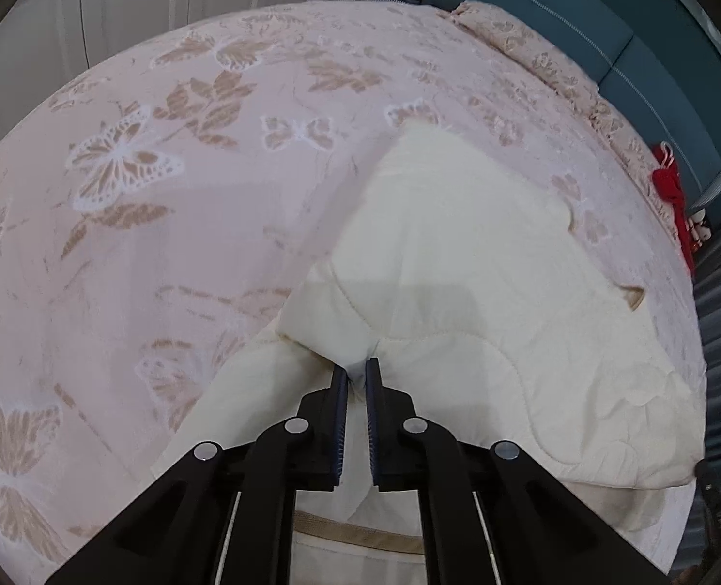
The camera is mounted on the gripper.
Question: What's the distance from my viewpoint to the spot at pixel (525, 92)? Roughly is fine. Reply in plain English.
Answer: It's 55 cm away.

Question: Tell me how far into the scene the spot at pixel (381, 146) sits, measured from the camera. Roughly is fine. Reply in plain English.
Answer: It's roughly 24 cm from the lens.

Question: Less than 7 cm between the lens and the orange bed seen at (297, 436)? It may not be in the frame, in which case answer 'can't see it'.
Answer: can't see it

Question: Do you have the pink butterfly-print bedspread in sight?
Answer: Yes

